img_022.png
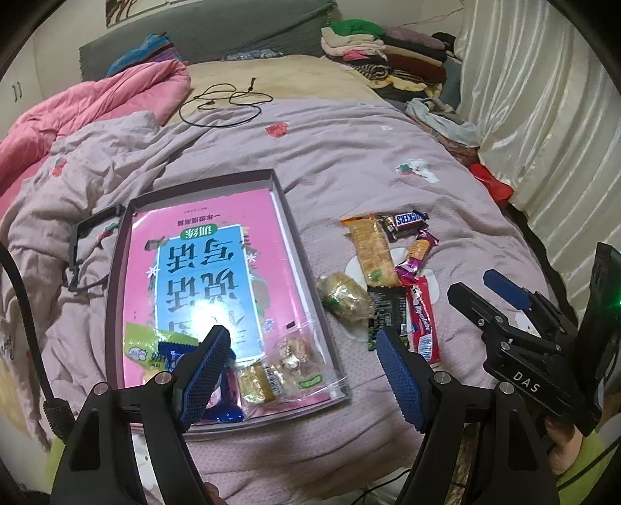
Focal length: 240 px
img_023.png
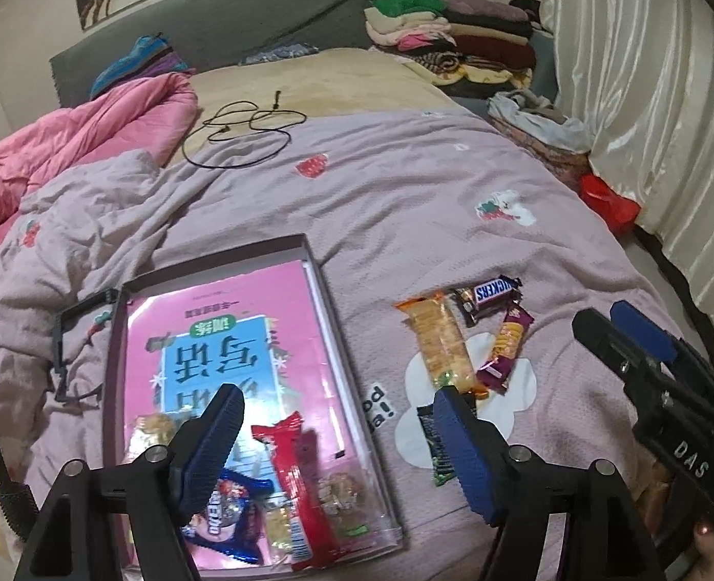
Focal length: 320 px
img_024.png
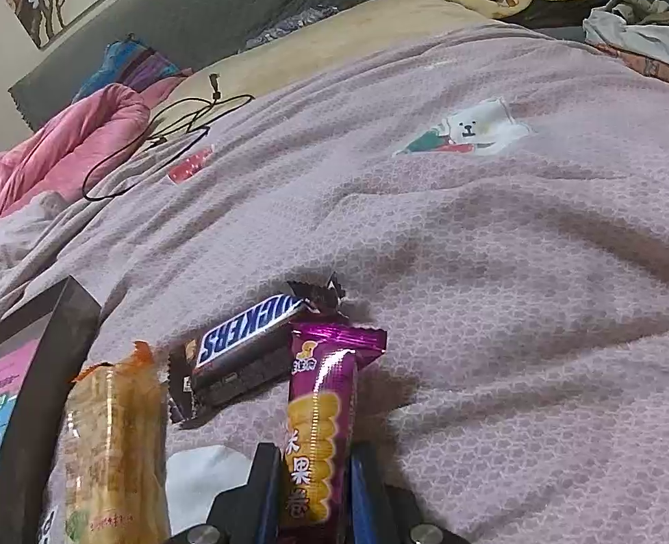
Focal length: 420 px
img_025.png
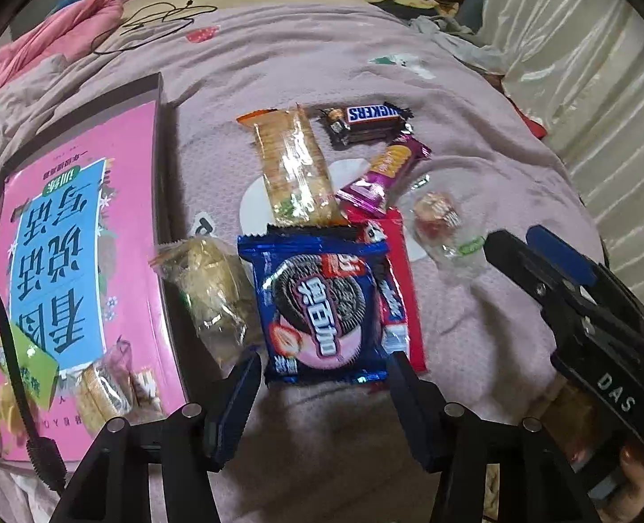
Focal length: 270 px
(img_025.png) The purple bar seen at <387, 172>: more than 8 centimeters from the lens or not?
yes
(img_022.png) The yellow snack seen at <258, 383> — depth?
It's about 18 centimeters away.
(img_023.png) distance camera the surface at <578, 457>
The camera is 20 centimeters from the surface at <578, 457>.
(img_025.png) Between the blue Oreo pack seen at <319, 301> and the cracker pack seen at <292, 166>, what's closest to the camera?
The blue Oreo pack, it seems.
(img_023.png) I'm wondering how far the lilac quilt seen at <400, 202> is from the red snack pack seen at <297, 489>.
They're about 36 centimeters apart.
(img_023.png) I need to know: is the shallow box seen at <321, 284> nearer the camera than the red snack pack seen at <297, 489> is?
no
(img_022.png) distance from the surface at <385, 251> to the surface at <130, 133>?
I get 59 centimeters.
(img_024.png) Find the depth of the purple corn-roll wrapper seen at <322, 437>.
It's roughly 11 centimeters from the lens.
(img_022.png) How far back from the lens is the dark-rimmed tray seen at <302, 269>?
Somewhere near 26 centimeters.
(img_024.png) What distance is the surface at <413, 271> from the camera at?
The depth is 15 centimeters.
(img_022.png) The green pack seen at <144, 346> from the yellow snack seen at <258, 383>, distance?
Somewhere around 11 centimeters.
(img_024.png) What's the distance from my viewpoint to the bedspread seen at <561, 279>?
About 14 centimeters from the camera.
